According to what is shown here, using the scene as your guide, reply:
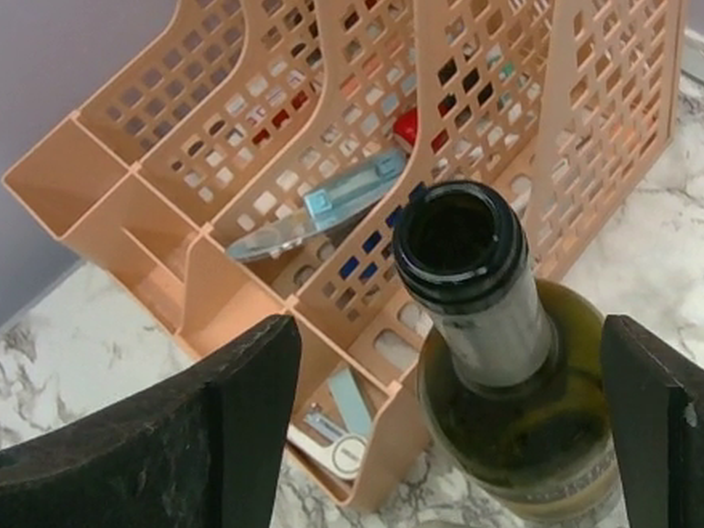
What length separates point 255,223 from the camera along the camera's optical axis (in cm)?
45.6

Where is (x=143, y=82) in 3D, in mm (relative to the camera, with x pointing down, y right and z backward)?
(-134, -150, -541)

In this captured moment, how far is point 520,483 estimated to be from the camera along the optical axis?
8.56 inches

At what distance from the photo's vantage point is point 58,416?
0.52 m

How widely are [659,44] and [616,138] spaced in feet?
0.19

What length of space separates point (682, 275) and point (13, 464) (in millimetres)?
407

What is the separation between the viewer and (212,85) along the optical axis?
1.904 feet

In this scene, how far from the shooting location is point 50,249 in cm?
59.6

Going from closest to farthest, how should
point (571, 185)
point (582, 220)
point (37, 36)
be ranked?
point (571, 185) < point (582, 220) < point (37, 36)

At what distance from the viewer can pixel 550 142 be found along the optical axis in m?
0.32

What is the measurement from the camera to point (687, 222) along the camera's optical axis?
0.42m

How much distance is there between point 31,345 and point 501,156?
1.217 feet

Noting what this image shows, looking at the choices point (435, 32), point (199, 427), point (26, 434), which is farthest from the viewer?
point (26, 434)

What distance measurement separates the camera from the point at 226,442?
111 mm

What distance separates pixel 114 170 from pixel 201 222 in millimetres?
76

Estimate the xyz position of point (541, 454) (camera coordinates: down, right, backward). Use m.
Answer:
(0.059, 0.059, -0.211)

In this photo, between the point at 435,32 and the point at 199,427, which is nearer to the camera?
the point at 199,427

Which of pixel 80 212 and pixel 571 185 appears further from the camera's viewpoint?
pixel 80 212

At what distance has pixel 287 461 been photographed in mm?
450

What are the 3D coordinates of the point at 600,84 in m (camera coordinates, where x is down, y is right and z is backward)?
(-0.089, 0.123, -0.327)

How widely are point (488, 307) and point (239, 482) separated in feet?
0.20

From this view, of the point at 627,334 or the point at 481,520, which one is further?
the point at 481,520

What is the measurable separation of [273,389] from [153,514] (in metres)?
0.05
